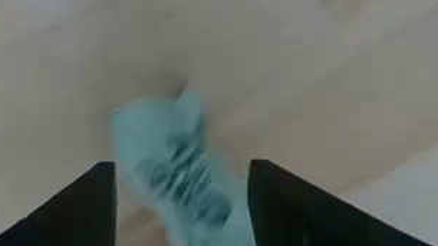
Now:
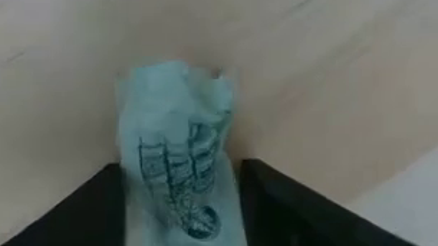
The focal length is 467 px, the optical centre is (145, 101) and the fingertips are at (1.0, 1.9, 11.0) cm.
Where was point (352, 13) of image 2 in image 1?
[339, 47]
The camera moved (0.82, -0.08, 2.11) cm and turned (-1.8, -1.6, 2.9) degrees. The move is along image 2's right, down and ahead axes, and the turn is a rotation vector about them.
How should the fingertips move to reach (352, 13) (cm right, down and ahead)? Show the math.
In image 1: (339, 47)
Lens distortion: small
With the camera's turn undone = (339, 47) rotated by (1.8, 1.6, -2.9) degrees = (352, 21)
Shift in y = 21 - 13 = 8 px, too small to triangulate
Depth by eye ≈ 9.6 cm
Right of the camera = (x - centre x) · depth / focal length = (352 - 145) · 9.6 / 467 = 4.3 cm
Down from the camera = (y - centre y) · depth / focal length = (13 - 101) · 9.6 / 467 = -1.8 cm
Offset = (right, down, depth) - fingertips = (4.3, -1.8, 9.6) - (1.0, 1.9, 11.0) = (3.3, -3.7, -1.4) cm
If I closed now, would that point be between the fingertips? no
